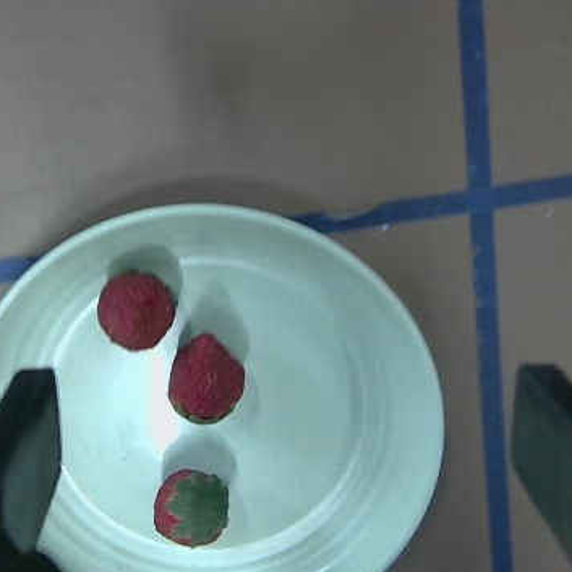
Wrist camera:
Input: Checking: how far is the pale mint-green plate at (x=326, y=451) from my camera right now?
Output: roughly 0.330 meters
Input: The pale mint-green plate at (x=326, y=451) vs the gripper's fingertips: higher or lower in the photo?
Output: lower
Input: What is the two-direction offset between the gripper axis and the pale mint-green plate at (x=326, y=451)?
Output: 0.027 meters right and 0.103 meters down
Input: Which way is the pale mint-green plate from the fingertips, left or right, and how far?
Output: 0.027 meters right
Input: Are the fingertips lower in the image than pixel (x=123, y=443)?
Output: no
